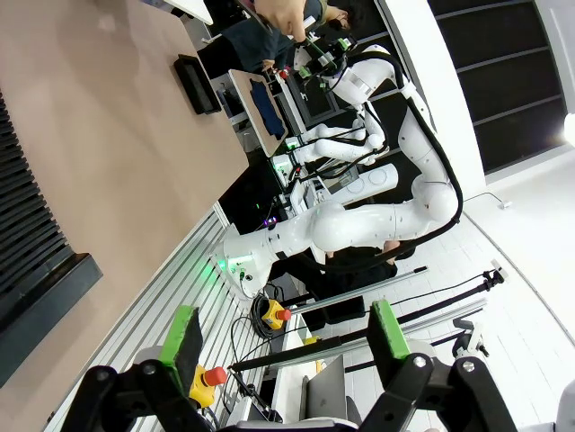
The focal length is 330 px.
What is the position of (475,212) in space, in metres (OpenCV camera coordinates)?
(2.666, -0.113, 4.076)

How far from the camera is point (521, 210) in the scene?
354.7 cm

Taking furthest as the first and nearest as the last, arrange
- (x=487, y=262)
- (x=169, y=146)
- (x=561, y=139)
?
(x=561, y=139) → (x=487, y=262) → (x=169, y=146)

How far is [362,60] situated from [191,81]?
462 mm

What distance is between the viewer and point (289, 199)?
6.921 ft

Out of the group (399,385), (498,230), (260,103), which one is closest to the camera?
(399,385)

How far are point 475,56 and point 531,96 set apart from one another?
1.236 m

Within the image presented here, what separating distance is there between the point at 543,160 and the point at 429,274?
3.179 m

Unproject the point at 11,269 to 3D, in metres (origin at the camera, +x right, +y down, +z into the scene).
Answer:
(-0.249, 0.044, 0.216)

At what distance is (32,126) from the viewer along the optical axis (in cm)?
30.4

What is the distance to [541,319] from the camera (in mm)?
2089

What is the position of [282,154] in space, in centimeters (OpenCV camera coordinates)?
(-2.9, -44.2, 214.1)

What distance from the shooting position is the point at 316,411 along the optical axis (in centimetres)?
94.1

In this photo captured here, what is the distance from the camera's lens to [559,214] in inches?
119.55

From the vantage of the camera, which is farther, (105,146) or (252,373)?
(252,373)

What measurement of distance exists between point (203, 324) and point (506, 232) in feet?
12.699

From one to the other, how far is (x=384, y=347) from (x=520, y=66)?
5.771m

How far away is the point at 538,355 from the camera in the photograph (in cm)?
184.0

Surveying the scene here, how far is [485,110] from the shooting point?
13.741 feet

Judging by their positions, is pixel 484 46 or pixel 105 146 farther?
pixel 484 46

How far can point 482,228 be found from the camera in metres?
3.704

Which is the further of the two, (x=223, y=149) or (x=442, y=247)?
(x=442, y=247)

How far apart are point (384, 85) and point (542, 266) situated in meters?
3.259
